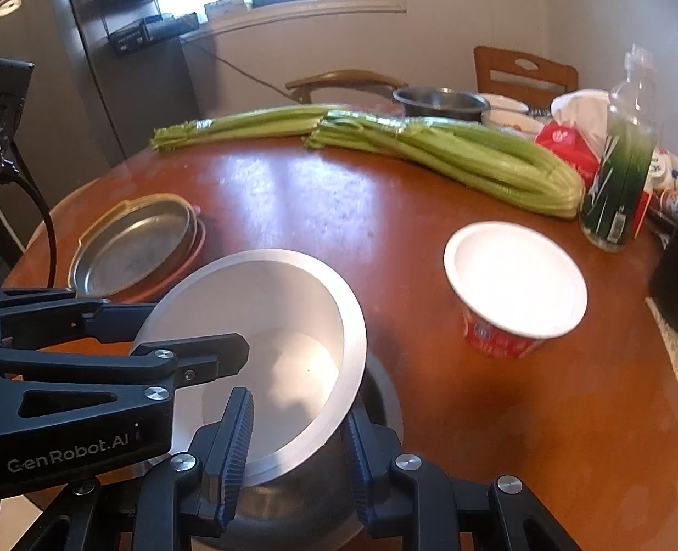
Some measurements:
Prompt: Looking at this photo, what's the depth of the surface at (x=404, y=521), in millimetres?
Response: Maybe 63 millimetres.

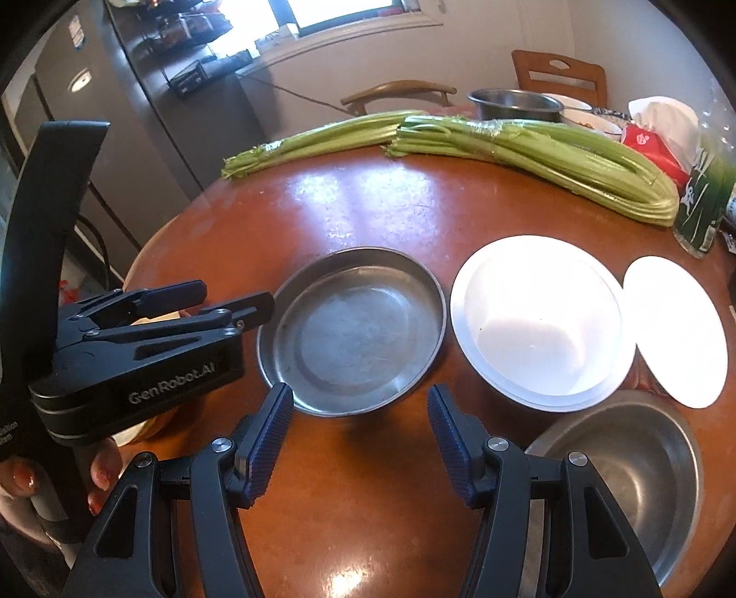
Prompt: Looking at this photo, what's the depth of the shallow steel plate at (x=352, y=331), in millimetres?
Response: Maybe 211 millimetres.

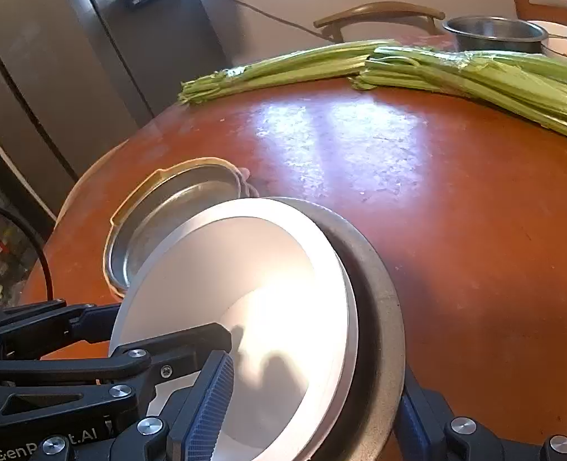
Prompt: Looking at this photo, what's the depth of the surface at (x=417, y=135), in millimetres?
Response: Maybe 335 millimetres.

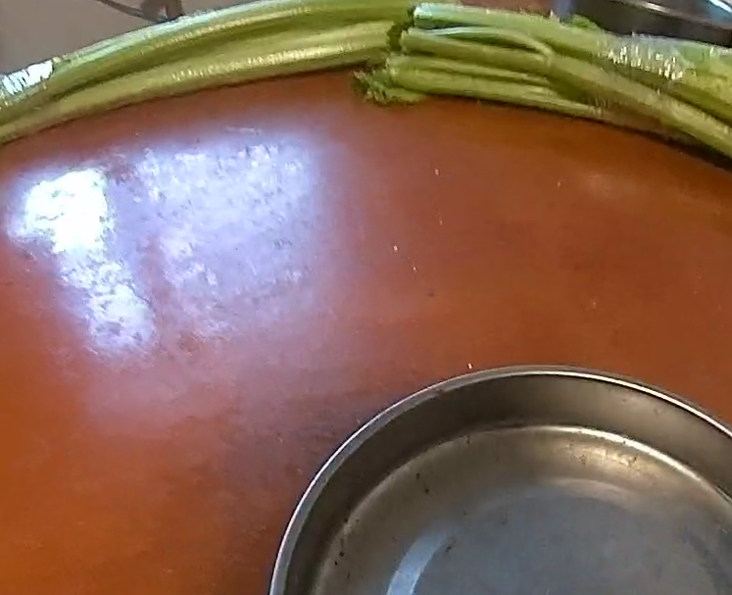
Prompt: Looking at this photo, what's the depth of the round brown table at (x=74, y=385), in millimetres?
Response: Maybe 196 millimetres.

